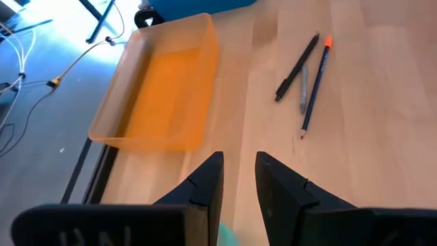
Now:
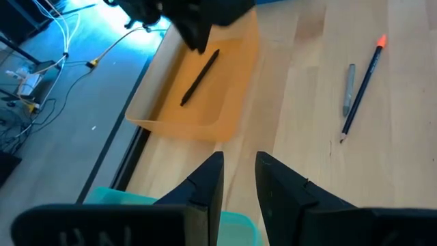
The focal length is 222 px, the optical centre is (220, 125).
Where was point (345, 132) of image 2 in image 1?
[305, 129]
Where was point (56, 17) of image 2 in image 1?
[7, 36]
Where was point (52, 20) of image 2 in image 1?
[2, 39]
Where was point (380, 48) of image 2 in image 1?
[328, 48]
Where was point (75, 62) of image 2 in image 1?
[34, 82]
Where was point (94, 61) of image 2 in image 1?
[56, 80]
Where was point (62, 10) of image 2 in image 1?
[14, 28]
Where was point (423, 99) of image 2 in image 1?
[367, 91]
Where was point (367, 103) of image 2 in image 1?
[321, 100]
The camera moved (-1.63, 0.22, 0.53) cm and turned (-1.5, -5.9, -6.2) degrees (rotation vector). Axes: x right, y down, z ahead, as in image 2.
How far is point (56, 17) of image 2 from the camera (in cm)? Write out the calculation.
In image 1: (7, 36)
Lens distortion: small
With the camera's turn undone = (7, 36) rotated by (1.5, 5.9, 6.2) degrees = (55, 17)
Parallax in x = 55 − 56 = -1 px, too small to triangulate
Depth ≈ 369.5 cm
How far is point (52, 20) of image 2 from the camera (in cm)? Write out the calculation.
In image 1: (2, 39)
Lens distortion: small
With the camera's turn undone = (2, 39) rotated by (1.5, 5.9, 6.2) degrees = (50, 20)
Parallax in x = 50 − 52 = -2 px, too small to triangulate
Depth ≈ 365.5 cm
